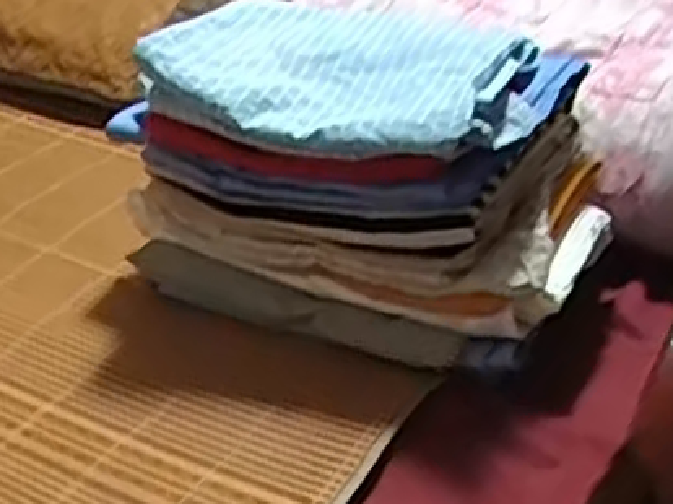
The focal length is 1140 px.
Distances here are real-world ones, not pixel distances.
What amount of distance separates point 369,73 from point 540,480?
28.1 centimetres

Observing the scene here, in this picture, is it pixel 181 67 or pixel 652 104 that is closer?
pixel 181 67

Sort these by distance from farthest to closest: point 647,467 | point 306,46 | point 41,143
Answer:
point 41,143 → point 306,46 → point 647,467

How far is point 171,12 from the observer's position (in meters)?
1.104

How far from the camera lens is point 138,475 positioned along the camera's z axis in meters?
0.681

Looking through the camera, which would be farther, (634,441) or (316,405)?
(316,405)

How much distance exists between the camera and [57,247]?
0.930m

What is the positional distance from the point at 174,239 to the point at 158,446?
17.2cm

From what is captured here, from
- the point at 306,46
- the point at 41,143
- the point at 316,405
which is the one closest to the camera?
the point at 316,405

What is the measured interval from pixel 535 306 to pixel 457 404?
7.8cm

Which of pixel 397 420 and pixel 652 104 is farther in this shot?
pixel 652 104

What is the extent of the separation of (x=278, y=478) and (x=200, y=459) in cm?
5.3

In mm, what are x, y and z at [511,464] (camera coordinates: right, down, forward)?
(102, 124, 678)

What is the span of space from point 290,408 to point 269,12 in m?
0.304

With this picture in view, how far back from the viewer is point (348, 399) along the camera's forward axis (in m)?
0.699

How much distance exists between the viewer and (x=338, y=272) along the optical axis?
2.456 ft

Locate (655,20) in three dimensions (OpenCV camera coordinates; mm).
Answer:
(259, -188, 934)

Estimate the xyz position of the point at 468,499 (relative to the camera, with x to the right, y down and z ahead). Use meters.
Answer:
(0.075, 0.141, 0.655)

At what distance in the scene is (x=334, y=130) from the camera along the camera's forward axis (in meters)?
0.689

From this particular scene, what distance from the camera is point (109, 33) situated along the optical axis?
1.094m

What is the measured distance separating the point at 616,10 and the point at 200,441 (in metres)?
0.514

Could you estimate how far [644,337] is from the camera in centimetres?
80.5

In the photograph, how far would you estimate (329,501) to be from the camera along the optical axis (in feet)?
2.109
